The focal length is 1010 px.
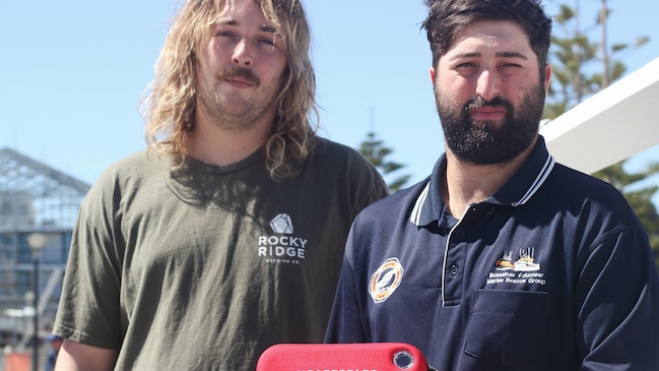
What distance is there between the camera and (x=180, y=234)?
8.96 feet

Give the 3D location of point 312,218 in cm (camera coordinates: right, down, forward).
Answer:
(-5, 9, 274)

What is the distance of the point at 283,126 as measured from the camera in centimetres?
285

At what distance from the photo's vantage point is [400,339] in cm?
215

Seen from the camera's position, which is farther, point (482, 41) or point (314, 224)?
point (314, 224)

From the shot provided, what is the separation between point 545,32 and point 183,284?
116cm

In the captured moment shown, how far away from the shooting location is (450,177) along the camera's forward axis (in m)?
2.32

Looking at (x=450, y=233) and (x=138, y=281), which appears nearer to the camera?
(x=450, y=233)

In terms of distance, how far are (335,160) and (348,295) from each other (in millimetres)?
638

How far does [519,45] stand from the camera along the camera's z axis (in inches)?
84.2

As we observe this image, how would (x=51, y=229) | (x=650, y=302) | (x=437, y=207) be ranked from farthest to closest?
(x=51, y=229), (x=437, y=207), (x=650, y=302)

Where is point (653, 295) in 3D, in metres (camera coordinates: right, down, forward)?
(0.62, 0.21, 1.92)

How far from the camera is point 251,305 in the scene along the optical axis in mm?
2638

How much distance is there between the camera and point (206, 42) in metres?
2.79

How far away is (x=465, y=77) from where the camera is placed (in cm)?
216

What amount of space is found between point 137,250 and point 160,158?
288 mm

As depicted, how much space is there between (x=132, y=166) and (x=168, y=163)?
11 cm

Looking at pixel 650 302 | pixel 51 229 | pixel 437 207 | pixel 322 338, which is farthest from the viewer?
pixel 51 229

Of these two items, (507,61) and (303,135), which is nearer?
(507,61)

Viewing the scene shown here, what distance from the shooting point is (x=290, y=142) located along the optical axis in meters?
2.84

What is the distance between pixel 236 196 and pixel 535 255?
102cm

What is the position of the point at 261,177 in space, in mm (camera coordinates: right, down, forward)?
(-188, -22, 2801)

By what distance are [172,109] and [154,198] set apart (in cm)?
27
